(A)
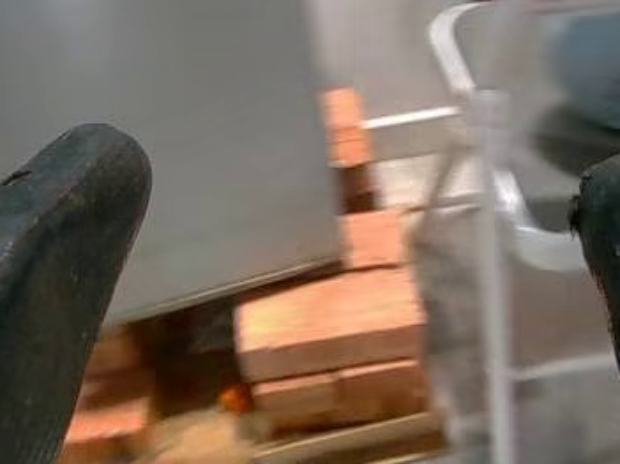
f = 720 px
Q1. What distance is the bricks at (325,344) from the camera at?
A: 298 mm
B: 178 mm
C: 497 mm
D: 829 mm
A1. D

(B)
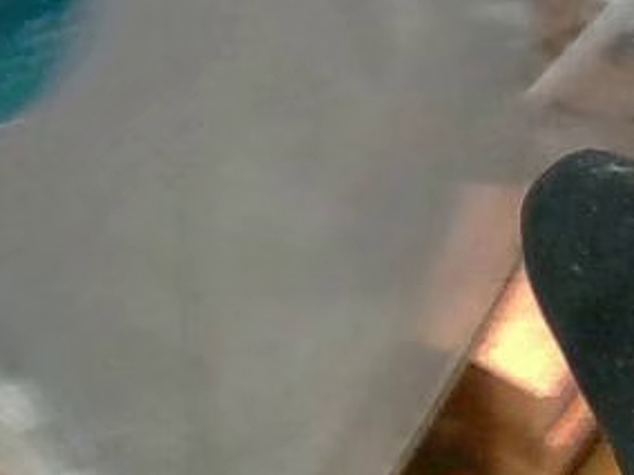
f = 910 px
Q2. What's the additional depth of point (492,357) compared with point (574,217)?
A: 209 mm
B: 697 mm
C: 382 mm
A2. B

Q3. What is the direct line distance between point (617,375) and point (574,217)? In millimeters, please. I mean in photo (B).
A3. 17 mm

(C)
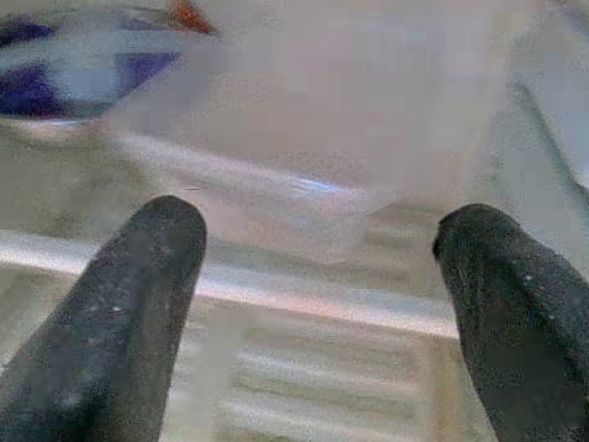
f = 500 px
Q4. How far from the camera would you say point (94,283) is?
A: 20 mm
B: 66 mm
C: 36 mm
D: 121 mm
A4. B

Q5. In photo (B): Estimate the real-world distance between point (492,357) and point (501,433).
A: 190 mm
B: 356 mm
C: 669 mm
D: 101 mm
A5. D

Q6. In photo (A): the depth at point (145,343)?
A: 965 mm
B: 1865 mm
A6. A

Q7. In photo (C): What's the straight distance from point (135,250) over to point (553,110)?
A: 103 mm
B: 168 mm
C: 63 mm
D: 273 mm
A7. D

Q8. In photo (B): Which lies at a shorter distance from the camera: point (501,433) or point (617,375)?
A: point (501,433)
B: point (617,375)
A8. B

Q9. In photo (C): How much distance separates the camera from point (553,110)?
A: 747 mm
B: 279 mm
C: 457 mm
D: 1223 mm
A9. B

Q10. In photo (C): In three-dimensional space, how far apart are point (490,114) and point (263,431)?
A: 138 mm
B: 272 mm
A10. B

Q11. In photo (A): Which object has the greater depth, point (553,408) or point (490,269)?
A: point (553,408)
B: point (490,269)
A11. A

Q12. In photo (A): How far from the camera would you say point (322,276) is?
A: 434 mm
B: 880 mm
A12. B

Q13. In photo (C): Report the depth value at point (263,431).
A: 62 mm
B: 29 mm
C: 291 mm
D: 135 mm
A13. C

